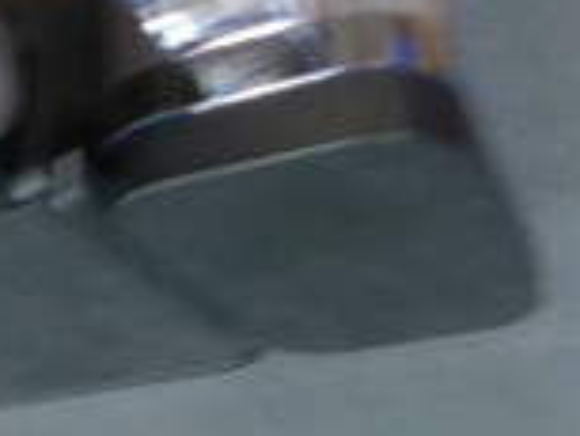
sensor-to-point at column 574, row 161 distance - 0.428 m
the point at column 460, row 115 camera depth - 0.225 m
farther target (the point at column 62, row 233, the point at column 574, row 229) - the point at column 574, row 229
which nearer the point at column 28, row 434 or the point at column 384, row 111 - the point at column 384, row 111
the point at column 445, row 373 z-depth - 0.413 m
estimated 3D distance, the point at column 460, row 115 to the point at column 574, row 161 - 0.215 m
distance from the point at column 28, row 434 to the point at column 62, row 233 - 0.254 m
